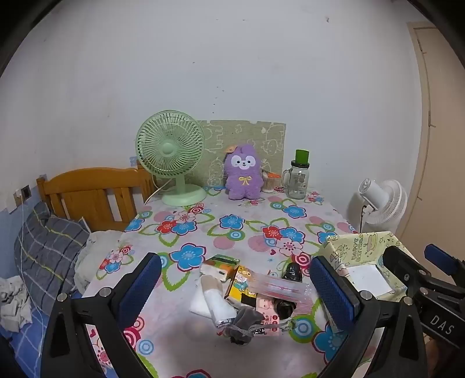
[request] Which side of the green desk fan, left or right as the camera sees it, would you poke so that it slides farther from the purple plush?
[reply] right
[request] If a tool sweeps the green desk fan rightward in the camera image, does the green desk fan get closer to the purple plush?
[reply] yes
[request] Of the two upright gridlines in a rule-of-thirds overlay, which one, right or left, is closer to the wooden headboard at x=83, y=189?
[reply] left
